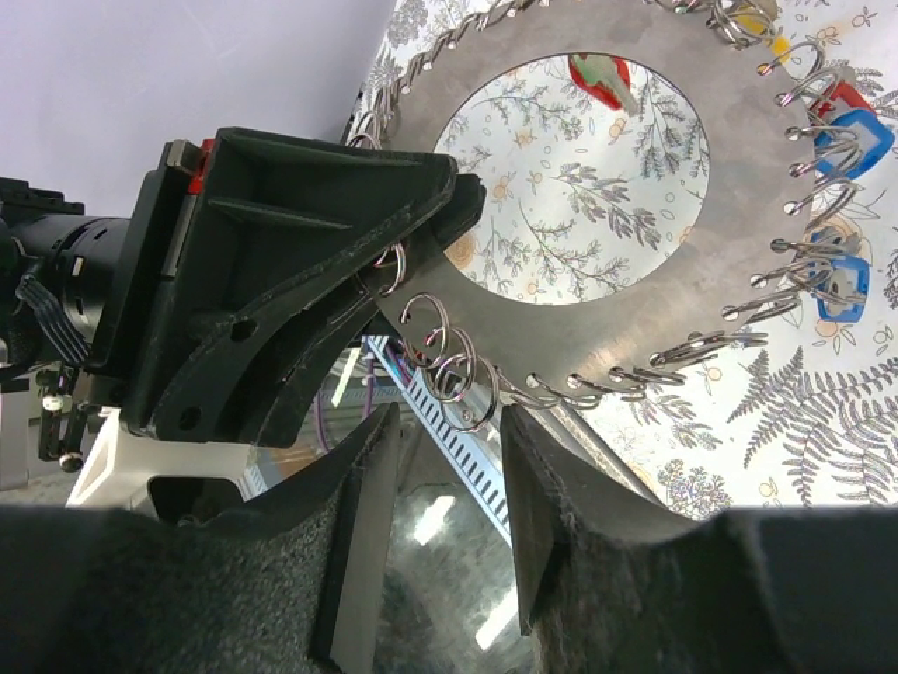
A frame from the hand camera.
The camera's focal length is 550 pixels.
Which answer, right or left, is the mistaken side of the gripper where the blue key located at [865, 127] sits in the camera view?

Left

In a horizontally flipped, selfie-style version of this photo, is the blue key located at [865, 127] on the left or right?

Left

Which side edge of the frame is the grey plate located at [591, 337] farthest from: left or right?

Left

